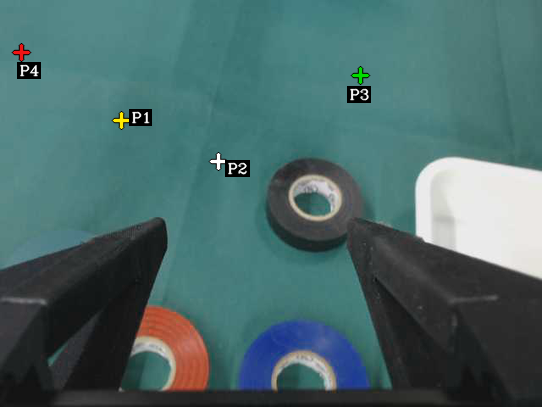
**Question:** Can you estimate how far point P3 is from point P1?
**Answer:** 199 millimeters

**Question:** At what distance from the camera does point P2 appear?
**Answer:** 401 millimeters

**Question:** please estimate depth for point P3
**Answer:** 460 millimeters

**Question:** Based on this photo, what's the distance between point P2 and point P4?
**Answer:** 187 millimeters

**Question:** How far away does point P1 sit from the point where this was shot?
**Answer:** 411 millimeters

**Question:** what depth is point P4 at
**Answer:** 436 millimeters

